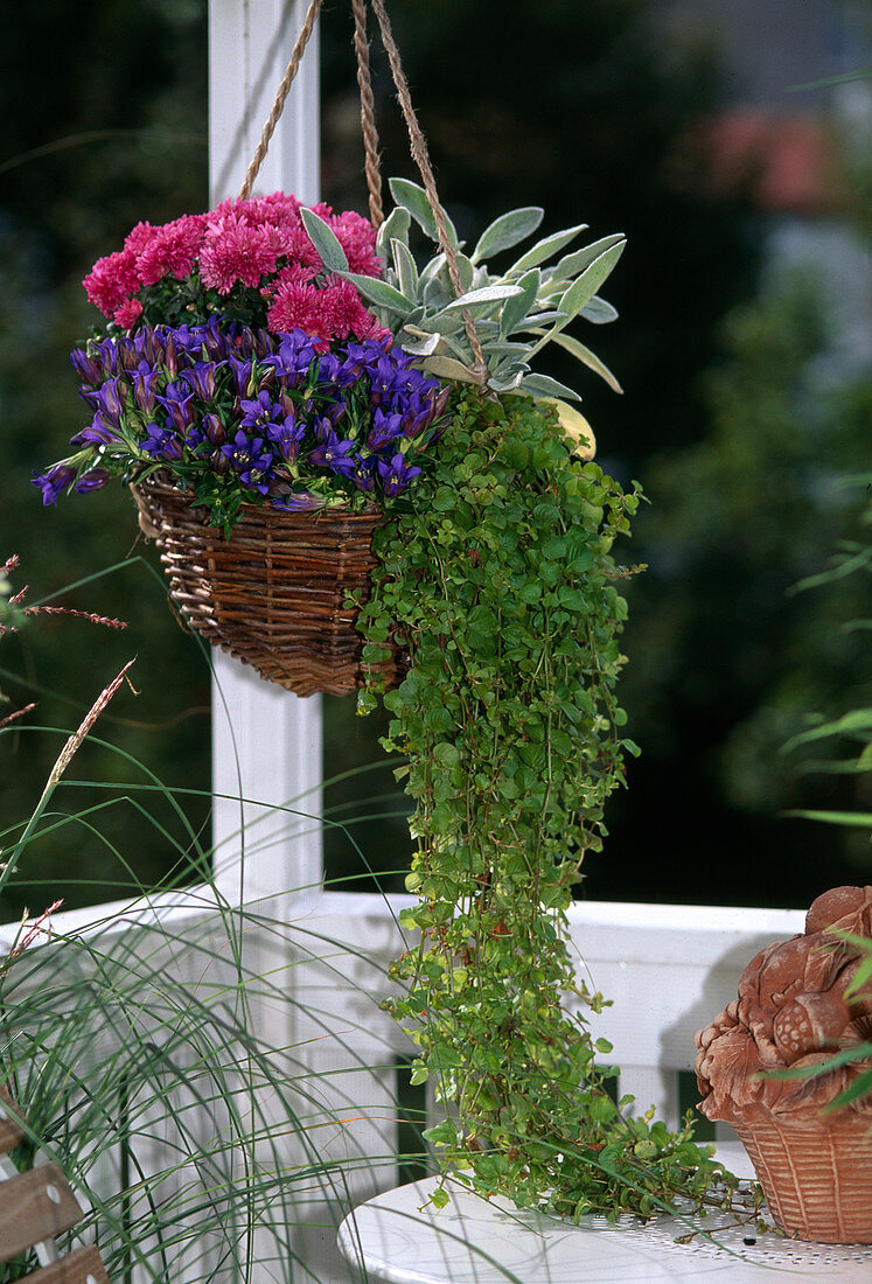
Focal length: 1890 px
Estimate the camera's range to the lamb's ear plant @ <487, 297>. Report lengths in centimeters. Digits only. 128.8
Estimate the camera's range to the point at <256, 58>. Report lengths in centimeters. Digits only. 171.5
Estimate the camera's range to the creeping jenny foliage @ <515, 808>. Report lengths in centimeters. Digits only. 139.4
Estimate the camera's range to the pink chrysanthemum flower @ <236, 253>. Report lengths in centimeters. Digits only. 132.4
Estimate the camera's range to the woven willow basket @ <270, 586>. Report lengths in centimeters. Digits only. 132.3
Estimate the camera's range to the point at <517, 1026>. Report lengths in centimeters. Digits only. 141.2
